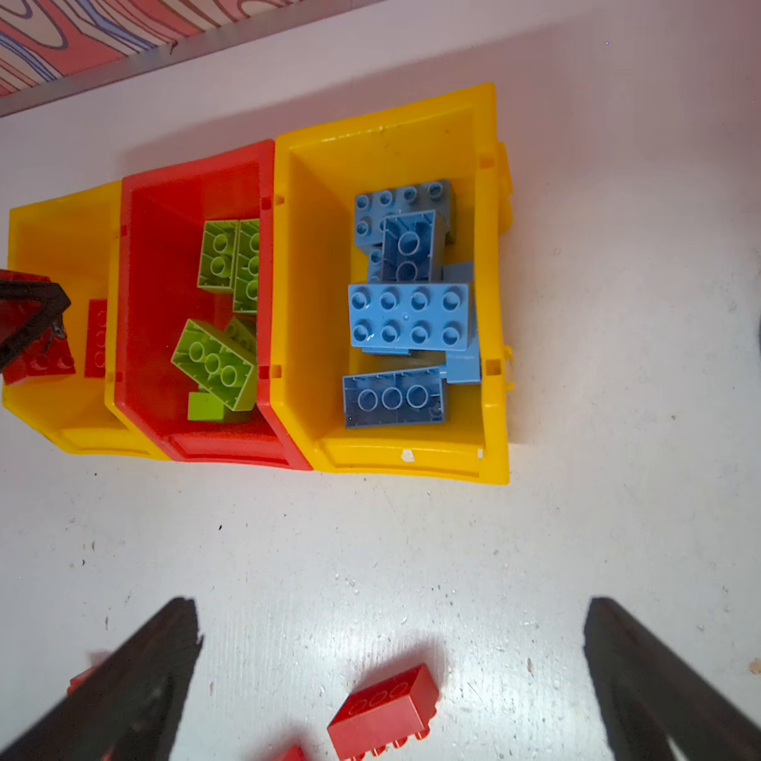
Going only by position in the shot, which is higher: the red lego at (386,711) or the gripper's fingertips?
The gripper's fingertips are higher in the shot.

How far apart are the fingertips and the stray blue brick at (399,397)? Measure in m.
Around 0.18 m, I'd say.

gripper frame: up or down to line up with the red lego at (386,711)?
You'd move down.

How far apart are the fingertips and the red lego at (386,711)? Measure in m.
Around 0.20 m, I'd say.

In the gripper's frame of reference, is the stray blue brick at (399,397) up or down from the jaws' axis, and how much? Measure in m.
Move 0.04 m down.

